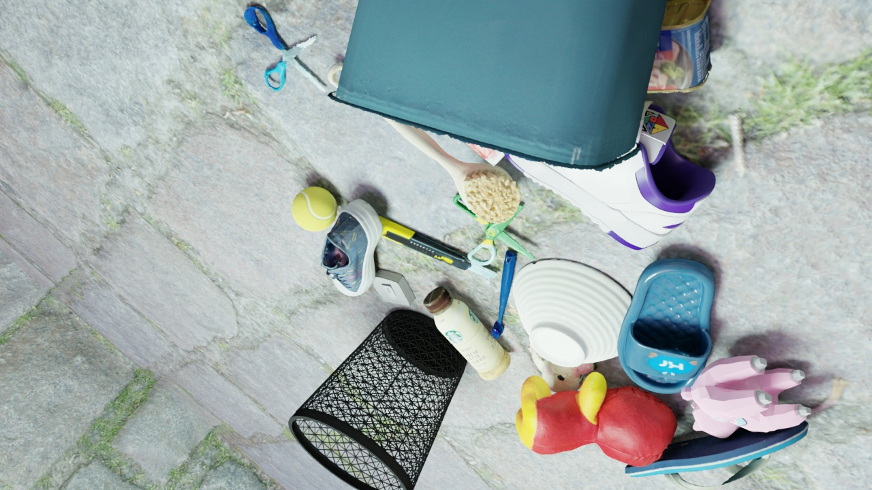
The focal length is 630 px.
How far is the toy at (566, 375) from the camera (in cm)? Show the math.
Edge pixels: (529, 351), (595, 368)
Actual size parallel to the image plane ~ 9.9 cm
Apparent size = sqrt((595 - 529)**2 + (368 - 351)**2) = 68 px
Distance = focal length * actual size / apparent size = 630 * 9.9 / 68 = 91.7 cm
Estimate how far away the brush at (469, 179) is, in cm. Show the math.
Edge pixels: (340, 62), (511, 219)
Actual size parallel to the image plane ~ 26.4 cm
Apparent size = sqrt((511 - 340)**2 + (219 - 62)**2) = 232 px
Distance = focal length * actual size / apparent size = 630 * 26.4 / 232 = 71.7 cm
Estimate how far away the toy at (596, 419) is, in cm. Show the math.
Edge pixels: (520, 407), (676, 427)
Actual size parallel to the image plane ~ 21.6 cm
Apparent size = sqrt((676 - 520)**2 + (427 - 407)**2) = 157 px
Distance = focal length * actual size / apparent size = 630 * 21.6 / 157 = 86.7 cm
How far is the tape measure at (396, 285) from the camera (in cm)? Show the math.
Edge pixels: (373, 286), (415, 297)
Actual size parallel to the image plane ~ 6.9 cm
Apparent size = sqrt((415 - 373)**2 + (297 - 286)**2) = 43 px
Distance = focal length * actual size / apparent size = 630 * 6.9 / 43 = 101.1 cm
